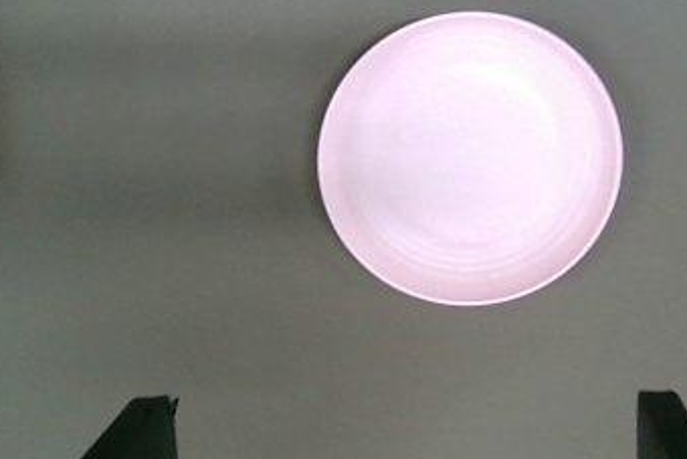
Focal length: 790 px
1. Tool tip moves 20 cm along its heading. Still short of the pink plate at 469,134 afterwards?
Yes
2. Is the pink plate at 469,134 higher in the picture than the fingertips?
Yes
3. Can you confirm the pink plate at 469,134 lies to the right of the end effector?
Yes
